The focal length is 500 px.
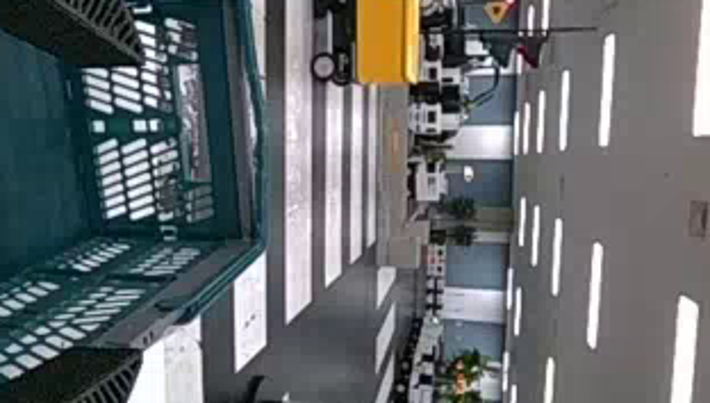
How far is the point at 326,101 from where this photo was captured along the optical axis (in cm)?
392.0

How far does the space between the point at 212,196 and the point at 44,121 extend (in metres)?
0.14

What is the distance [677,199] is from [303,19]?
3.12 metres

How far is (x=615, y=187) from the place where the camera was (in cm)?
543.4

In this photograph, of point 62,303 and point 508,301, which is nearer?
point 62,303

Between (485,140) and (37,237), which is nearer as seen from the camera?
(37,237)

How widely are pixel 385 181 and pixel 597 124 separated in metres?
2.70

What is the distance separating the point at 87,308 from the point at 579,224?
289.22 inches

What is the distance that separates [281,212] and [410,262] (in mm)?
3824

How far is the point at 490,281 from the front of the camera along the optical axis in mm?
14170

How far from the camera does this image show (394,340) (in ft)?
28.69

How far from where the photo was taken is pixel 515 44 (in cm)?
593.0

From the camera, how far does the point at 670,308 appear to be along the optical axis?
394.1cm

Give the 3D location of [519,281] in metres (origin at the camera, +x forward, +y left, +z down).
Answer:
(11.872, -3.881, 1.893)

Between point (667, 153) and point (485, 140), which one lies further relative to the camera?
point (485, 140)

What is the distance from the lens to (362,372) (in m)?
5.92

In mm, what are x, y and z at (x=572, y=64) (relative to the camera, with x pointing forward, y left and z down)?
(7659, -3277, -2070)

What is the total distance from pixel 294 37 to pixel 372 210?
3.22m

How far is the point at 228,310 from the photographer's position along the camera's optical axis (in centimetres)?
232.7

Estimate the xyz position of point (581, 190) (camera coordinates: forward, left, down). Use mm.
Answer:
(6867, -3064, -152)

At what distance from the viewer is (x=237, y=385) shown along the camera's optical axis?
2450mm

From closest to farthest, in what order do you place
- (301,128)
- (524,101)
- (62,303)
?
(62,303), (301,128), (524,101)

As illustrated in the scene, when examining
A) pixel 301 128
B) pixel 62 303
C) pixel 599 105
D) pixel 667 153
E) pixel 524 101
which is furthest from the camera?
pixel 524 101
